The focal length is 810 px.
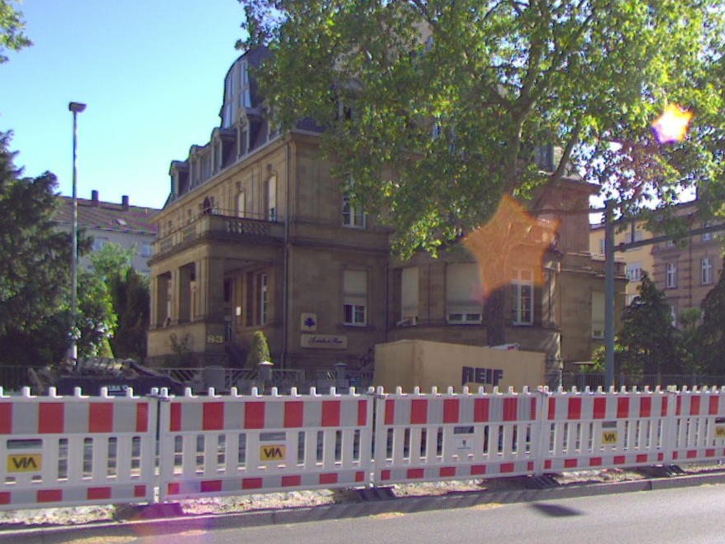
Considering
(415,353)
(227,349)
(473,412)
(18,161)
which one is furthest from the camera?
(227,349)

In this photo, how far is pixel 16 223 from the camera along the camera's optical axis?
23192 millimetres

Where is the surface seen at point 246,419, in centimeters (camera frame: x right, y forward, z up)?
(-109, 761, -134)

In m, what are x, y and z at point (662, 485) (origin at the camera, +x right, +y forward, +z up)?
(3.66, 9.63, -2.49)

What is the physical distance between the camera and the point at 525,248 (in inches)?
1319

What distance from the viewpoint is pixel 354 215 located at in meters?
35.8

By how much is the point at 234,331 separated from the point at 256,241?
18.9 ft

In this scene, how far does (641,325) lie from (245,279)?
1756cm

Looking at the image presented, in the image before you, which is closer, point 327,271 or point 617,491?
point 617,491

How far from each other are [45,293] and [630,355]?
78.8 feet

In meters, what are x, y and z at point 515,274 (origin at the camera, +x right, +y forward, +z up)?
(6.36, 33.82, -0.12)

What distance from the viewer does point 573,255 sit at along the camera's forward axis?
4126cm

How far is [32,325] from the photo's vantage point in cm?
2678

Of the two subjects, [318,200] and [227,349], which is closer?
[318,200]

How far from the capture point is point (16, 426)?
6.66 metres

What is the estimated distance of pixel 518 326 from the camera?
1294 inches

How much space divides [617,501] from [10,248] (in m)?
19.1

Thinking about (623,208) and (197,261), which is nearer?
(623,208)

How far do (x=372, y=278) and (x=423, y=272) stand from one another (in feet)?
8.95

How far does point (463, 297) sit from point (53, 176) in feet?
53.7

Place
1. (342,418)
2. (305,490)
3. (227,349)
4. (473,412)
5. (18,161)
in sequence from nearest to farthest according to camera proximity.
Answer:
(342,418)
(473,412)
(305,490)
(18,161)
(227,349)

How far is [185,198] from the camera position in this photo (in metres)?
46.0

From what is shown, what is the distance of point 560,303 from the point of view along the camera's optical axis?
40585 mm
